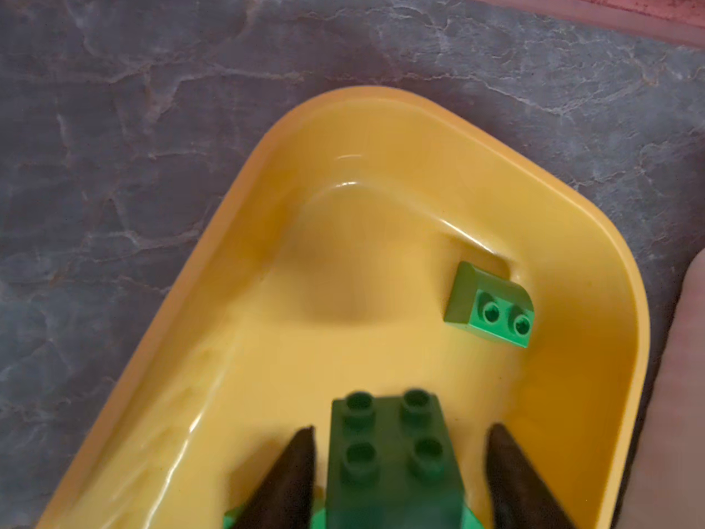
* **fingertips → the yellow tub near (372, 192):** 0.118 m
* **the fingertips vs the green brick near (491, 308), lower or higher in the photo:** lower
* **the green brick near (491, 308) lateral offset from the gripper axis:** 0.043 m to the right
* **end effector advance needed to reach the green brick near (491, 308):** 0.075 m
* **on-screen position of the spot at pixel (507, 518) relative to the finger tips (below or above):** below
